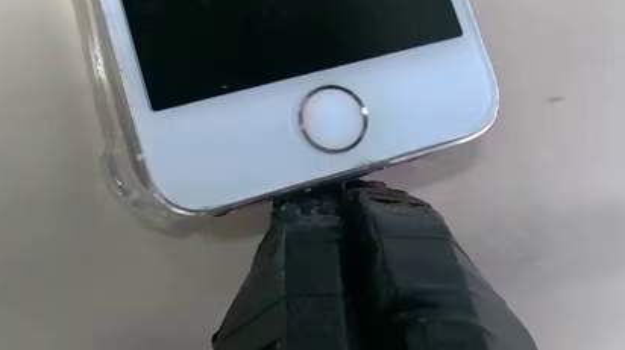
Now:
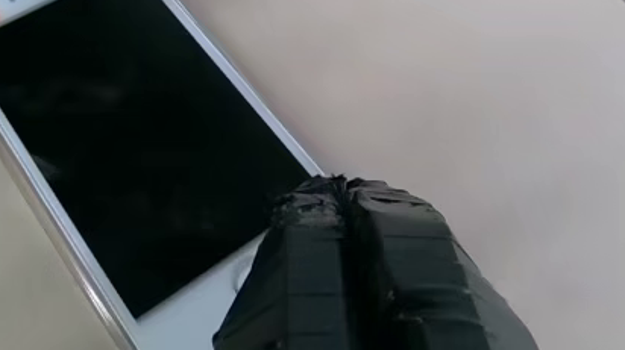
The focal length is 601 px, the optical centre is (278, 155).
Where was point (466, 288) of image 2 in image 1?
on the gripper
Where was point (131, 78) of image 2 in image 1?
out of view
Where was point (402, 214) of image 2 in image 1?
on the gripper
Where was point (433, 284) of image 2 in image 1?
on the gripper
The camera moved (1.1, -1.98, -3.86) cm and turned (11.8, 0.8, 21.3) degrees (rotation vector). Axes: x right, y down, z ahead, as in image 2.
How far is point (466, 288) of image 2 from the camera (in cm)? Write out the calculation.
In image 1: it moves with the camera, so can't triangulate
Depth: about 6.6 cm
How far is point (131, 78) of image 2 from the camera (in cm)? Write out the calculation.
In image 1: out of view, so can't triangulate
Depth: about 15.5 cm
